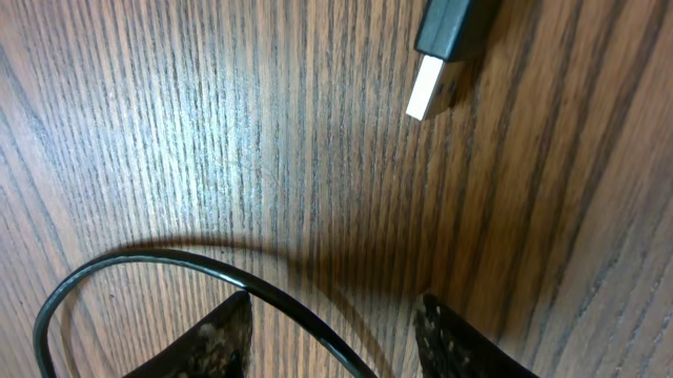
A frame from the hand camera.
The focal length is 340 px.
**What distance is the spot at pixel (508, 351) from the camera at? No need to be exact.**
9 cm.

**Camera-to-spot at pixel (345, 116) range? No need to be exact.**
8 cm.

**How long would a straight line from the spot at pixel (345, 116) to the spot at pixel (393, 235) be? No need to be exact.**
3 cm.

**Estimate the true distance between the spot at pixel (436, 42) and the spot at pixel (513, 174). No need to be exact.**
3 cm.

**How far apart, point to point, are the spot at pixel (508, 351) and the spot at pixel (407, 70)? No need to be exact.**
8 cm.

